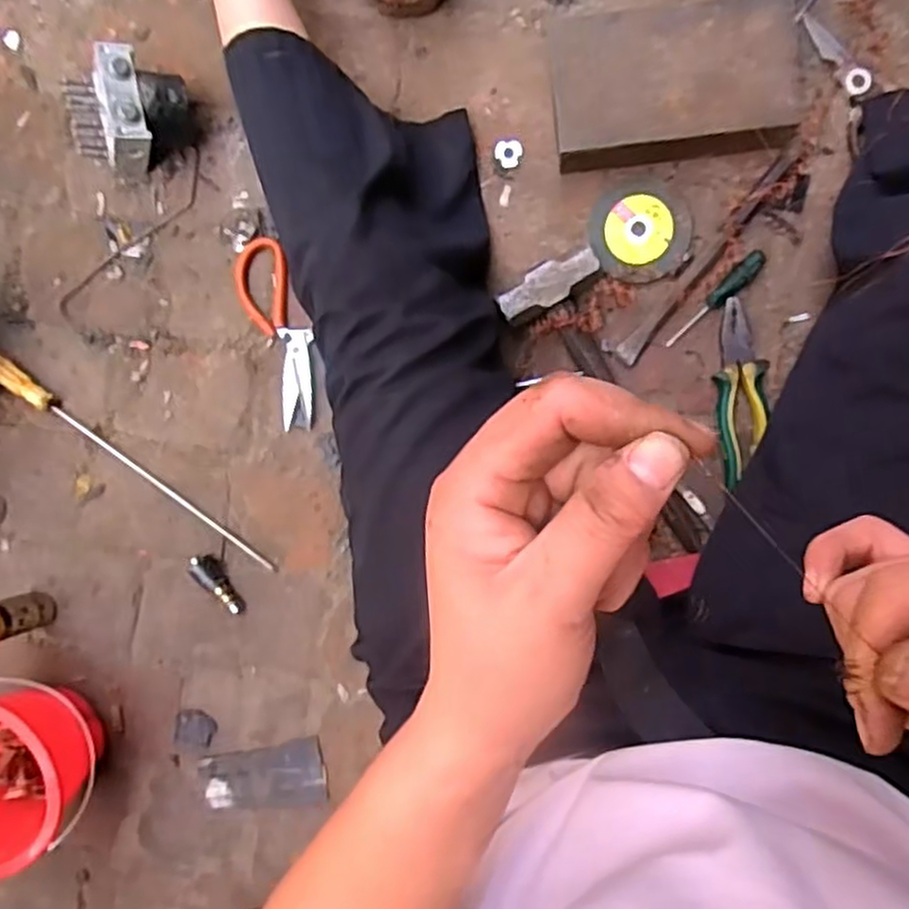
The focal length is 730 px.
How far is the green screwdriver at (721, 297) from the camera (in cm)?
73.6
